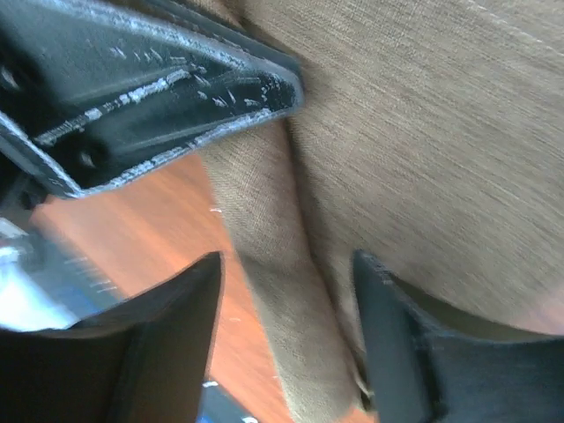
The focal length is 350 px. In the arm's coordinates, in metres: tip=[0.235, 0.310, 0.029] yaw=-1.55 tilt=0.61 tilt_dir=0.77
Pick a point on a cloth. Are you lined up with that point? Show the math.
Cloth: pixel (282, 291)
Spot straight below the gripper: (286, 257)
Error right in the picture ≈ -0.001 m
Error up in the picture ≈ -0.017 m
Picture right, in the arm's axes = (cos(yaw), sin(yaw)) = (cos(-1.55), sin(-1.55)) = (0.021, -1.000)
Picture up, in the arm's axes = (-sin(yaw), cos(yaw)) = (1.000, 0.021)
Move = error right × picture right + error up × picture up = -0.001 × (0.021, -1.000) + (-0.017) × (1.000, 0.021) = (-0.017, 0.001) m
Goal = tip + move = (0.235, 0.310) + (-0.017, 0.001) = (0.218, 0.311) m
Distance to move = √((-0.017)² + 0.001²) = 0.017 m
Lined up (within 0.02 m)? 0.017 < 0.02, so yes
